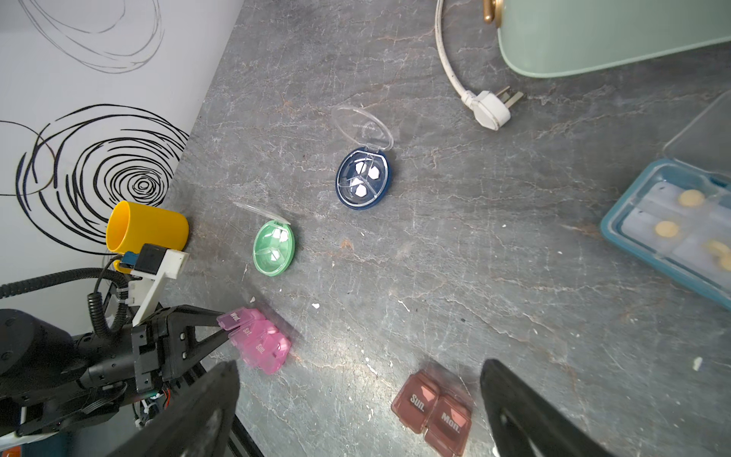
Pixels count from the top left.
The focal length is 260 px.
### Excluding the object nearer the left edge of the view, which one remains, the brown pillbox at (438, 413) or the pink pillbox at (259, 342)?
the brown pillbox

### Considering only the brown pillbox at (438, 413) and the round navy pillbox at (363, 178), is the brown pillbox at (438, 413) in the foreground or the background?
the foreground

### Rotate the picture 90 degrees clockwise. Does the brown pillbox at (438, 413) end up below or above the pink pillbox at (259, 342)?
below

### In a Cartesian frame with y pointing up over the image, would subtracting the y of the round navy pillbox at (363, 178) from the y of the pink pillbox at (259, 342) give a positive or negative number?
negative

